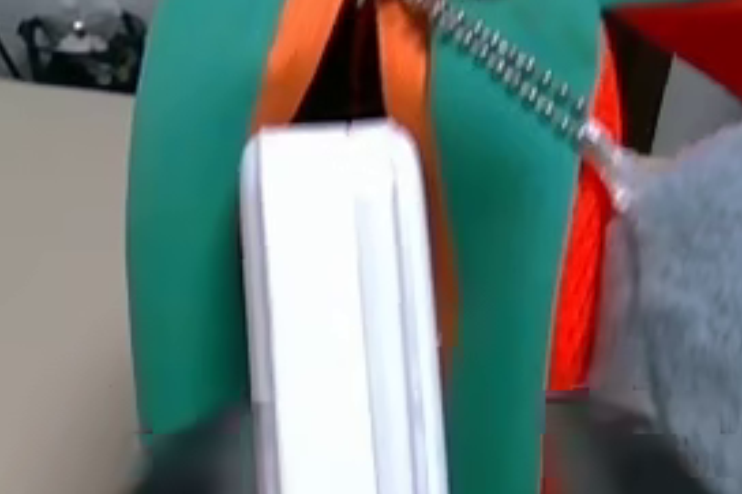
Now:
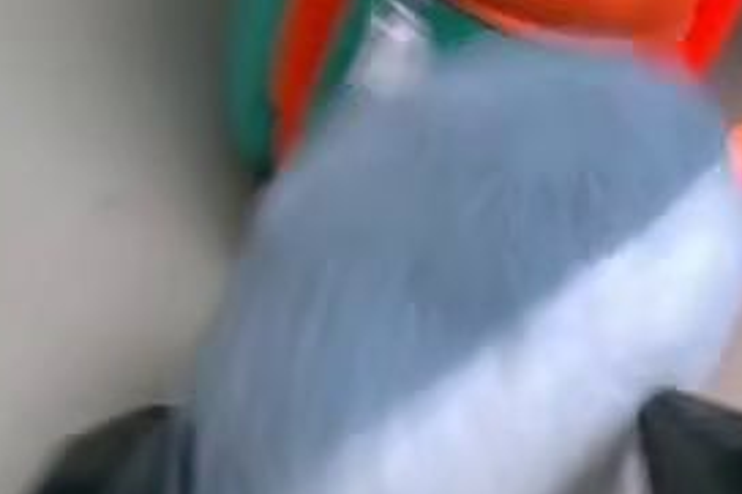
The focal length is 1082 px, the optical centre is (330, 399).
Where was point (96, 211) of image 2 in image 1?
out of view
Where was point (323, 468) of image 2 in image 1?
out of view
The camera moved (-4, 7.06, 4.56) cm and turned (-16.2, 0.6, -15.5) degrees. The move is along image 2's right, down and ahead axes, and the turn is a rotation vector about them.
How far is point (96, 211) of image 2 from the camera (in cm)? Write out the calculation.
In image 1: out of view, so can't triangulate
Depth ≈ 26.3 cm
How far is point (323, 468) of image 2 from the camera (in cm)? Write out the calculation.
In image 1: out of view, so can't triangulate
Depth ≈ 11.6 cm
